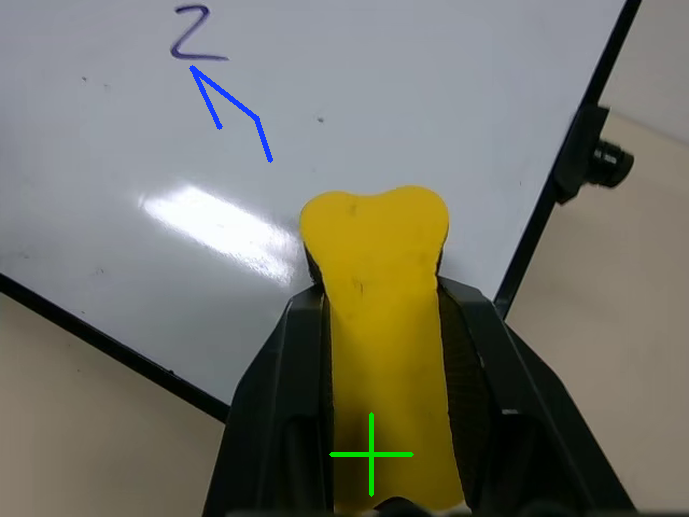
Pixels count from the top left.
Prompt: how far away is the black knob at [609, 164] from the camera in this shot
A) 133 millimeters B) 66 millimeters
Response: A) 133 millimeters

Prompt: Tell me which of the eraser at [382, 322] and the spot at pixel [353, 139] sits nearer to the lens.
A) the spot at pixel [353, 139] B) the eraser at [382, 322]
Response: B) the eraser at [382, 322]

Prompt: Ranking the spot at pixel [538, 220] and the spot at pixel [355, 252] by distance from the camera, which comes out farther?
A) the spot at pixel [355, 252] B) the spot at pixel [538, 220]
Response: B) the spot at pixel [538, 220]

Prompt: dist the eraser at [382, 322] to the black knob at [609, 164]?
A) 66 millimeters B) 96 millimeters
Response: B) 96 millimeters

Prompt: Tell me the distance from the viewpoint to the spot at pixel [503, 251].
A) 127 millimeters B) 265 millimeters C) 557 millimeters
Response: A) 127 millimeters

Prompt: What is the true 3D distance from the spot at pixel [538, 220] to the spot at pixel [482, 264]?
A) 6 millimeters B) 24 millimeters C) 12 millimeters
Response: B) 24 millimeters

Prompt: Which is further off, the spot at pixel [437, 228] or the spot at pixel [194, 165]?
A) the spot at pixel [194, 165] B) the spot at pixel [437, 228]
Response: A) the spot at pixel [194, 165]

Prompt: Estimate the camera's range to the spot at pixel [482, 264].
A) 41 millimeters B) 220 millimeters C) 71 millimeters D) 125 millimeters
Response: D) 125 millimeters

